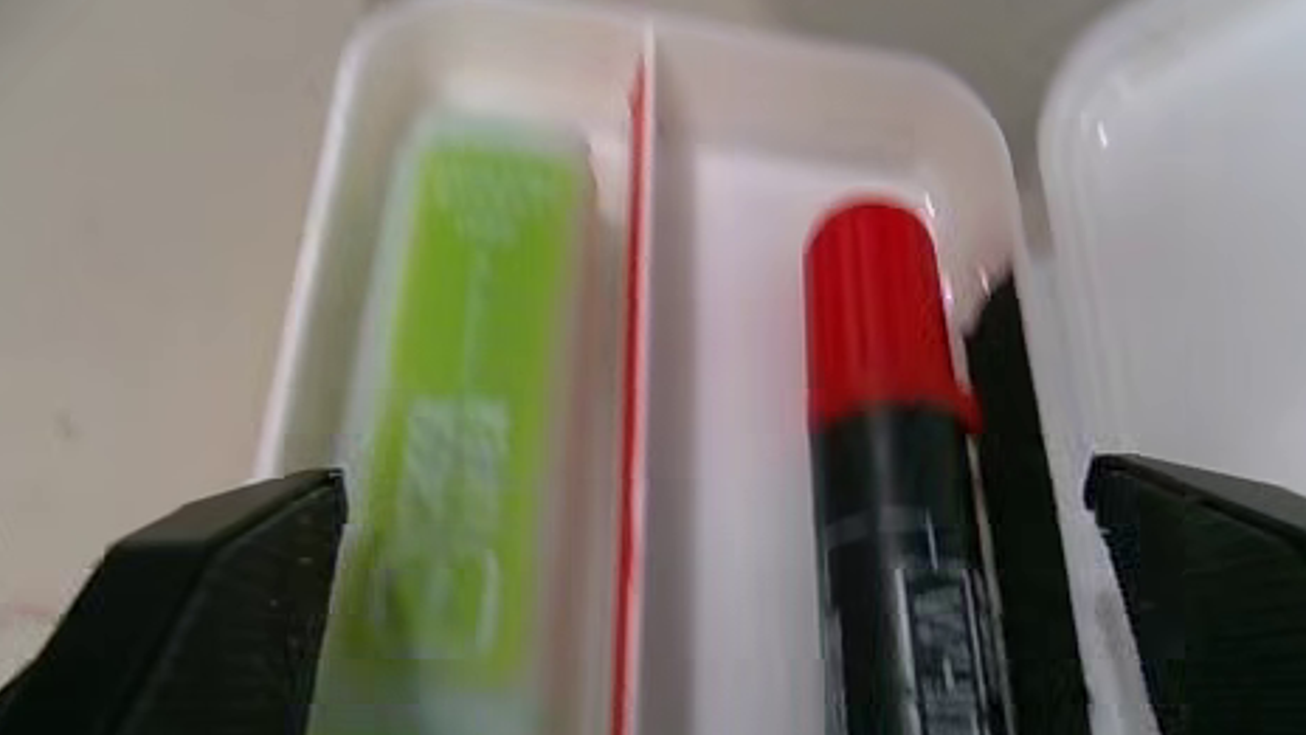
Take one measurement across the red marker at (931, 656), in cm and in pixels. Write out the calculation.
True size ≈ 1.7 cm
Edge pixels: (829, 663), (1000, 652)
Size in pixels = √((1000 - 829)² + (663 - 652)²) = 171 px
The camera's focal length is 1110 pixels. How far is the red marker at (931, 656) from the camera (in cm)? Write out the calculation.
Depth = focal length · true size / size in pixels = 1110 · 1.7 / 171 = 11.0 cm
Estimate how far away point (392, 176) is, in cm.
13.1
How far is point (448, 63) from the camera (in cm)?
15.0
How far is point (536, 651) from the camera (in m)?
0.106
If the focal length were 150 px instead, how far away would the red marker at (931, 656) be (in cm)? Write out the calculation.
Depth = focal length · true size / size in pixels = 150 · 1.7 / 171 = 1.5 cm
